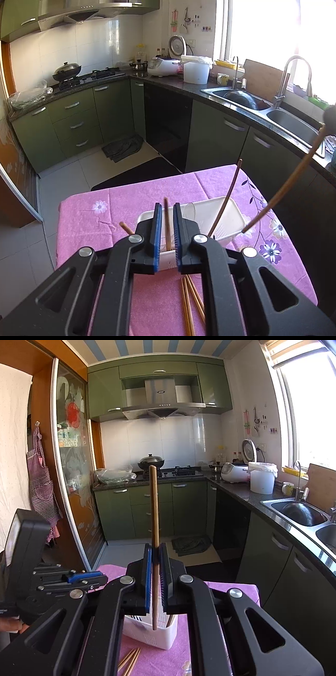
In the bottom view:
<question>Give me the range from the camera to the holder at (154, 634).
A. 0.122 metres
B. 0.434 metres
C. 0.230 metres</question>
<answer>C</answer>
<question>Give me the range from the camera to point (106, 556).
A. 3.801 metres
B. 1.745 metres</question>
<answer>B</answer>
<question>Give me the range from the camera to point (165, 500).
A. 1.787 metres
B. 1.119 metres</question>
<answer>A</answer>
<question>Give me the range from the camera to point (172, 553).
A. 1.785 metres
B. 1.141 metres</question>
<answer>A</answer>
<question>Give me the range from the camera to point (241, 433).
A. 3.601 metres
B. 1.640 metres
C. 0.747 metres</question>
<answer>B</answer>
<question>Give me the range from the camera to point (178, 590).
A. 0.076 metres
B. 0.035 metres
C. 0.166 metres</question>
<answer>A</answer>
